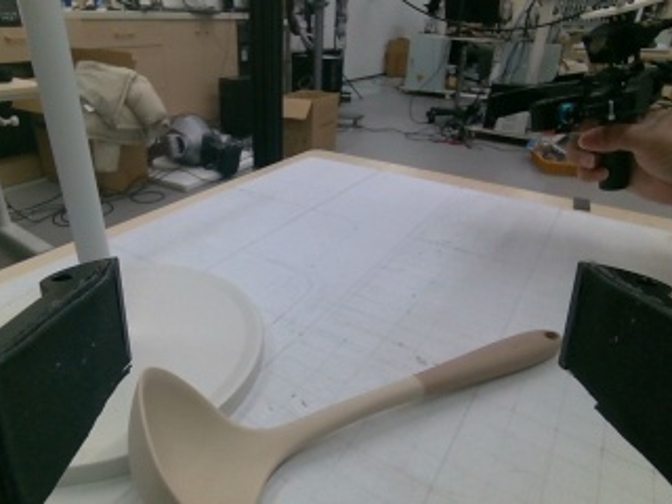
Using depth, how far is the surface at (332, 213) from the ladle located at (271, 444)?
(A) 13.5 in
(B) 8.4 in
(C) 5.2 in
A
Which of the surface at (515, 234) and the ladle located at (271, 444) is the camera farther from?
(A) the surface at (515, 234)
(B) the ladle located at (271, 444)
A
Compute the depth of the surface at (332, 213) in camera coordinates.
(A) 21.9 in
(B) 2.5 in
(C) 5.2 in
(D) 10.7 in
A
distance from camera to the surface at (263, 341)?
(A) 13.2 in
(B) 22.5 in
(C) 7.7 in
A
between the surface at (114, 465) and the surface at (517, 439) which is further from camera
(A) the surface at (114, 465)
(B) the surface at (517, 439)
B
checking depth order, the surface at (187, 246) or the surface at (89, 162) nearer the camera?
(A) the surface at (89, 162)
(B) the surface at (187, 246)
A
